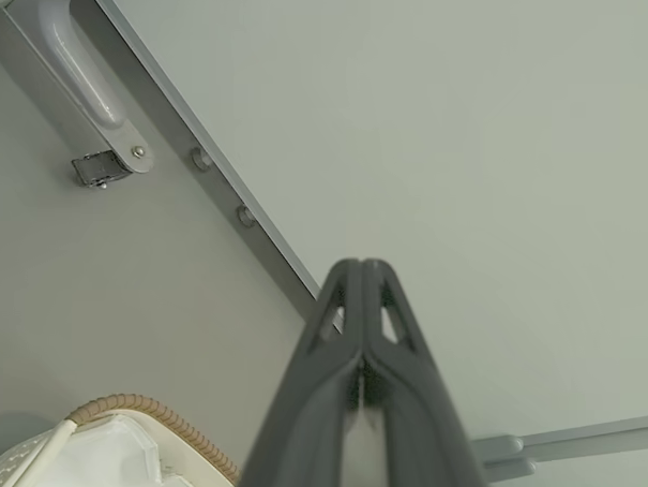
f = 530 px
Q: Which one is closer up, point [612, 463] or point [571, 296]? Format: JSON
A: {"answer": "point [571, 296]"}
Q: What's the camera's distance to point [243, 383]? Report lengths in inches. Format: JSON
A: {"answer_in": 28.5}
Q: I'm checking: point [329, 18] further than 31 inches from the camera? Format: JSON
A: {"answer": false}
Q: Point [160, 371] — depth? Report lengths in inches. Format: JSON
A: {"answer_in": 24.4}
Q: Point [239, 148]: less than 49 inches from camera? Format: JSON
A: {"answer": true}
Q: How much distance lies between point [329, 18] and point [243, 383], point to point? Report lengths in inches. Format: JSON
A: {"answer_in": 18.9}
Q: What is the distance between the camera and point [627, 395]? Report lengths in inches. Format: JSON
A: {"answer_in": 30.6}
